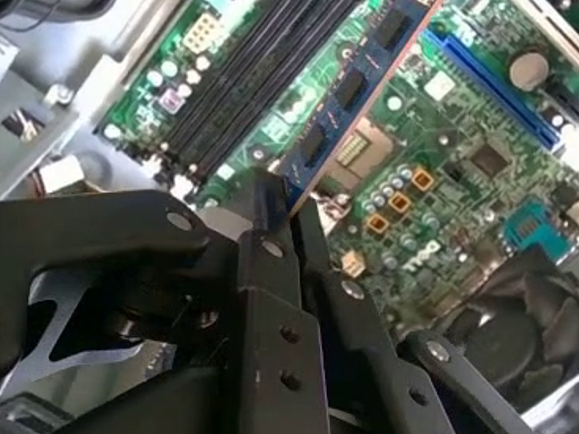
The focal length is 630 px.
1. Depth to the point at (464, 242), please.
15.3 inches.
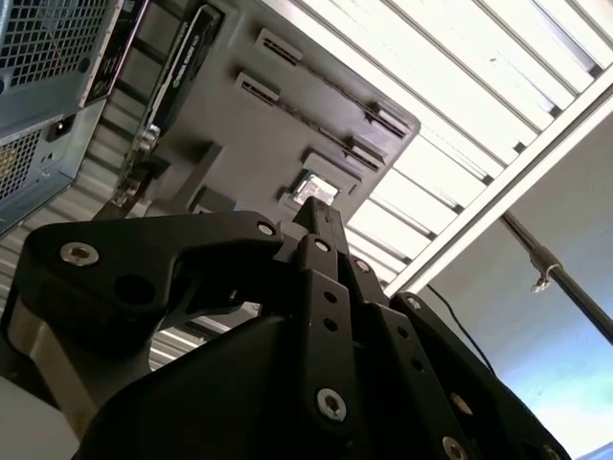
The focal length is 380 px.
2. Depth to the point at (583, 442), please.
78.4 inches.
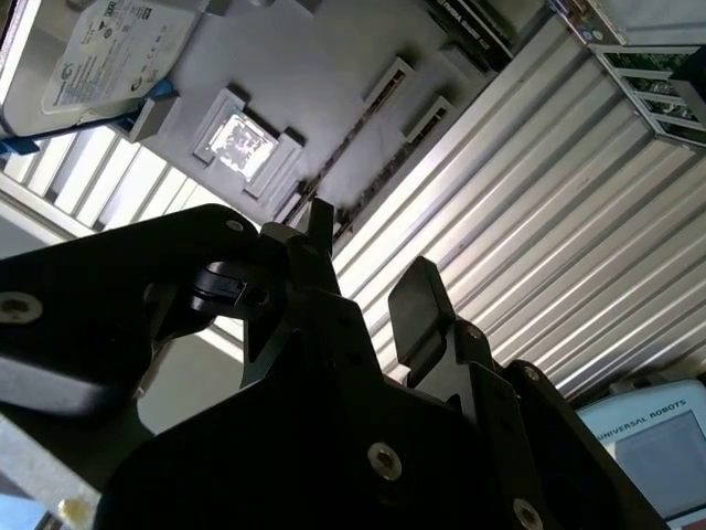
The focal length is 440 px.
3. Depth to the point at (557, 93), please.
11.8 inches.
